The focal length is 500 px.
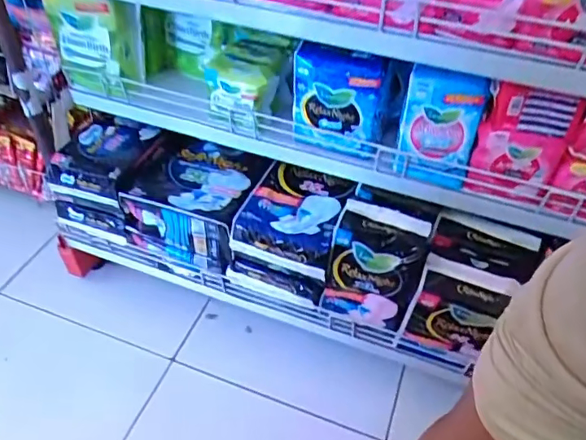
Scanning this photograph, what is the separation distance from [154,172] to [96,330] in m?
0.348

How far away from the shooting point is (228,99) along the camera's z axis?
2.351 feet

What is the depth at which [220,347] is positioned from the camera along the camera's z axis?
923 millimetres

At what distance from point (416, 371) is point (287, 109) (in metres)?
0.476

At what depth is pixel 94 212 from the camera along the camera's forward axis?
836 millimetres

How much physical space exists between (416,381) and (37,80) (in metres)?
0.802

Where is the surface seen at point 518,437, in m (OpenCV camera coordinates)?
(0.139, 0.134, 0.308)

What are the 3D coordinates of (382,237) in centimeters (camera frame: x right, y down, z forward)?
(12.1, 2.3, 67.0)

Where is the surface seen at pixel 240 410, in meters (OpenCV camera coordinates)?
(-0.091, 0.329, 0.866)

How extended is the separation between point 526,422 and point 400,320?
438 mm

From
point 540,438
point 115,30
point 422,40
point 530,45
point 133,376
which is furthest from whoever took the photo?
point 133,376

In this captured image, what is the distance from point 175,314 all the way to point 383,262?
468mm

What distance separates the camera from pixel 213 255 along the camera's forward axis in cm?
79.7

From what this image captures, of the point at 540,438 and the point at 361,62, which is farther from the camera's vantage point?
the point at 361,62

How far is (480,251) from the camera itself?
704 millimetres

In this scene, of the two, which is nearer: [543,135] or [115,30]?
[543,135]

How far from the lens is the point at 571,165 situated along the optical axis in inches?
23.71

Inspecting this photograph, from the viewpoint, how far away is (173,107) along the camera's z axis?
758 mm

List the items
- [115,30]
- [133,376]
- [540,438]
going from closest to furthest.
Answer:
[540,438] → [115,30] → [133,376]

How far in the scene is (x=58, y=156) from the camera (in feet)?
2.661

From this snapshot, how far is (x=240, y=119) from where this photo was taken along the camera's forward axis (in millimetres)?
740

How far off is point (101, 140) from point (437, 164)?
1.776ft

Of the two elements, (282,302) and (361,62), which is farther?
(282,302)
